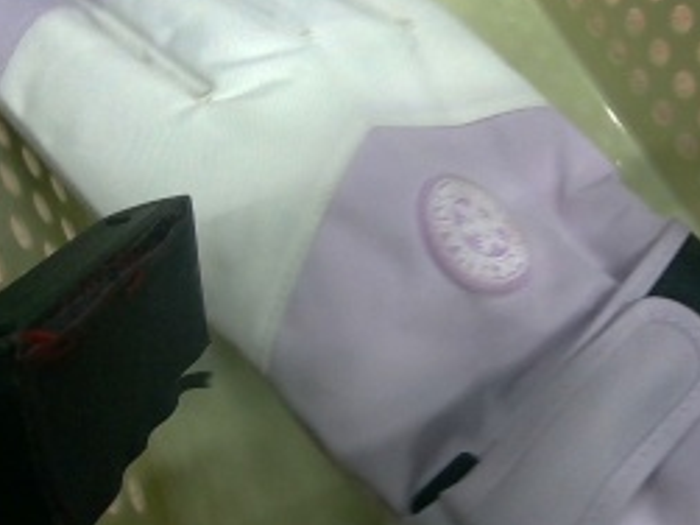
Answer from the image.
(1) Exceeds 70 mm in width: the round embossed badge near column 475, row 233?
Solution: no
